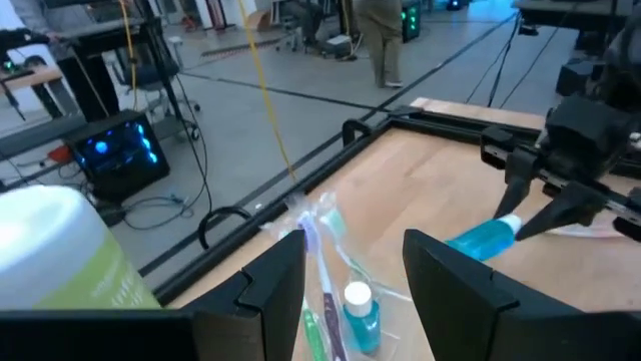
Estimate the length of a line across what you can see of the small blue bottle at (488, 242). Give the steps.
Physical span ≈ 3.2 cm
Endpoints: (480, 225), (495, 255)
Span in the image = sqrt((495 - 480)^2 + (255 - 225)^2) = 34 px
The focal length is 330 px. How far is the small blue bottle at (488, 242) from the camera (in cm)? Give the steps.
Depth = focal length * physical span / span in the image = 330 * 3.2 / 34 = 31.1 cm
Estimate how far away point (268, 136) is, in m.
2.746
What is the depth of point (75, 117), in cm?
210.6
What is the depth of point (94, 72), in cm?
229.6
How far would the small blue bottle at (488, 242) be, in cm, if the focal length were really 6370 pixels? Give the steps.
Depth = focal length * physical span / span in the image = 6370 * 3.2 / 34 = 599.5 cm
